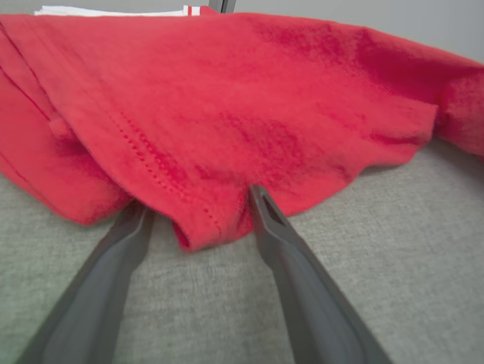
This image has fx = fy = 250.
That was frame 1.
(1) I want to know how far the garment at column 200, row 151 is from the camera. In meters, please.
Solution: 0.097 m
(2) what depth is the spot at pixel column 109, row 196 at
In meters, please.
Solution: 0.086 m
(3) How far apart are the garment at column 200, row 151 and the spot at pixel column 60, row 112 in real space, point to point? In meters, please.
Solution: 0.057 m
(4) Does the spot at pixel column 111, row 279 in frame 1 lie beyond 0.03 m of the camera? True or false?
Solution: true
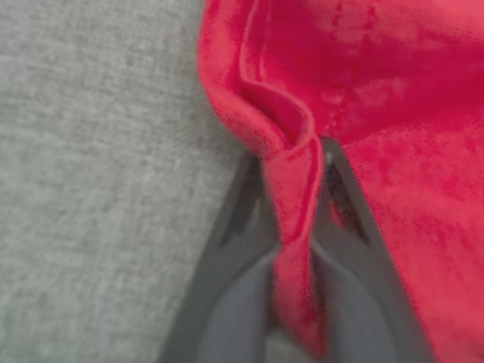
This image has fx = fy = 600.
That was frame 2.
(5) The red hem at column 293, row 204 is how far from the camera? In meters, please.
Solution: 0.086 m
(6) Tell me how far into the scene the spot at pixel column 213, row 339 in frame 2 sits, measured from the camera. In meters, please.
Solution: 0.068 m
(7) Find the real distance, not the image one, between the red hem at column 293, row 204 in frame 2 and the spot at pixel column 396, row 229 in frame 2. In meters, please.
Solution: 0.017 m
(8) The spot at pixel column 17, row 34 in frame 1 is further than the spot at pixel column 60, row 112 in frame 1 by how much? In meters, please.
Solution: 0.027 m
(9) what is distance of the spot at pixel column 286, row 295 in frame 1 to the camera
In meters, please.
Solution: 0.071 m
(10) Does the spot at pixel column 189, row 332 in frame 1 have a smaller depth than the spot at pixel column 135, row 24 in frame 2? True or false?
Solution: true
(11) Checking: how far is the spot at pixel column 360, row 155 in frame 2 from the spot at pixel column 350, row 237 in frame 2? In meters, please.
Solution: 0.023 m
